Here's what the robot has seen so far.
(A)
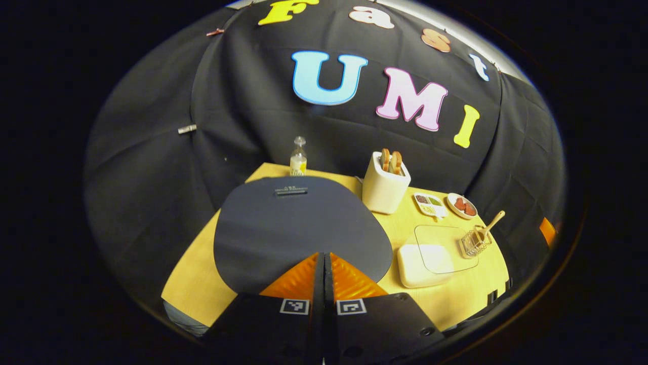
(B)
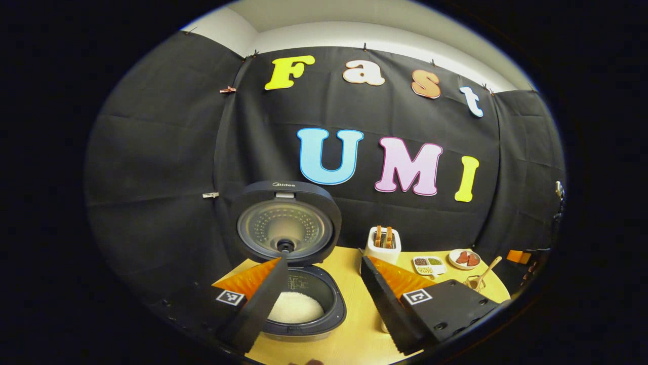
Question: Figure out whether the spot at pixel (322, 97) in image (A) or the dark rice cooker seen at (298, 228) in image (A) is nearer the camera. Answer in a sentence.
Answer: That's the dark rice cooker seen at (298, 228) in image (A).

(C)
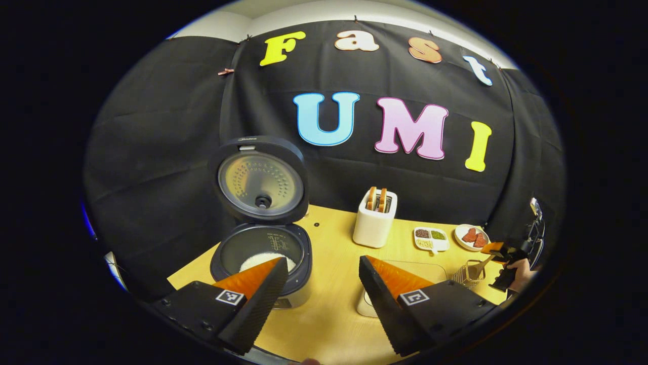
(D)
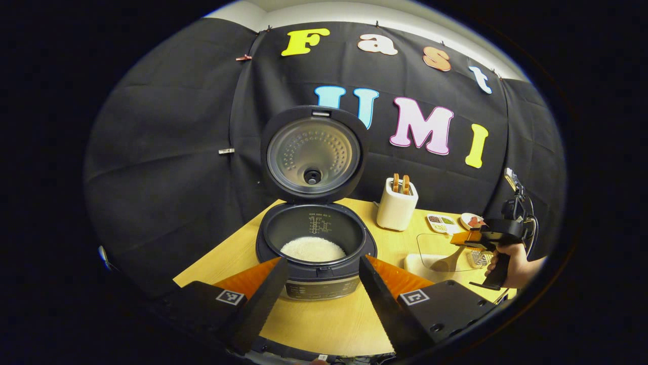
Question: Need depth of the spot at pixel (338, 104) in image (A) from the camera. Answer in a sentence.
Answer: That's 0.639 metres.

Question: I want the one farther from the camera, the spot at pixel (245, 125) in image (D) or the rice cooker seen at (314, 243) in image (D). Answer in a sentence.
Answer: The farther one is the spot at pixel (245, 125) in image (D).

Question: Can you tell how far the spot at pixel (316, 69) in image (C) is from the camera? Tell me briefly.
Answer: Estimated at 0.643 metres.

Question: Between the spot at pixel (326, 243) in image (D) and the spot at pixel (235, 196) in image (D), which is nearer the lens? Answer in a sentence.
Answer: The spot at pixel (326, 243) in image (D) is in front.

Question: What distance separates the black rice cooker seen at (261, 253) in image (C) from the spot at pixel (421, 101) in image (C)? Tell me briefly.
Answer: roughly 0.987 metres

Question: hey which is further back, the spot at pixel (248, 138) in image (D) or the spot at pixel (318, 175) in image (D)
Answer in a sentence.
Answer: The spot at pixel (248, 138) in image (D) is the farther one.

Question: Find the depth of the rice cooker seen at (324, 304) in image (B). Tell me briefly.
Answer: Estimated at 0.312 metres.

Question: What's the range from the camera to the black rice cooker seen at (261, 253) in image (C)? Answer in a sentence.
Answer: It's about 0.430 metres away.

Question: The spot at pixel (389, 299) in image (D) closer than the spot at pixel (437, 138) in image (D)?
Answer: yep

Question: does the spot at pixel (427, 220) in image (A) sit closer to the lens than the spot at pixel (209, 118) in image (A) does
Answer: yep

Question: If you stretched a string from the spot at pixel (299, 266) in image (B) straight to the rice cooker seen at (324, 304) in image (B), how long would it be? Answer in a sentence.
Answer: It comes to 0.141 metres.

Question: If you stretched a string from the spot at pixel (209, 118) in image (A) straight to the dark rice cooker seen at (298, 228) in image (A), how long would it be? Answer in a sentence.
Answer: It comes to 0.837 metres.

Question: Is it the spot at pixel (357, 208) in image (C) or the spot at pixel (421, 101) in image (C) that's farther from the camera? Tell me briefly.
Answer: The spot at pixel (357, 208) in image (C), I'd say.

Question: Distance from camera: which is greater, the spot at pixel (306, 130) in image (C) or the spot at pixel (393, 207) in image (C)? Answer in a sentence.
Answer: The spot at pixel (306, 130) in image (C) is the more distant one.

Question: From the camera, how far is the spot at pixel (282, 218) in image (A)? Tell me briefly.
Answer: About 0.188 metres.

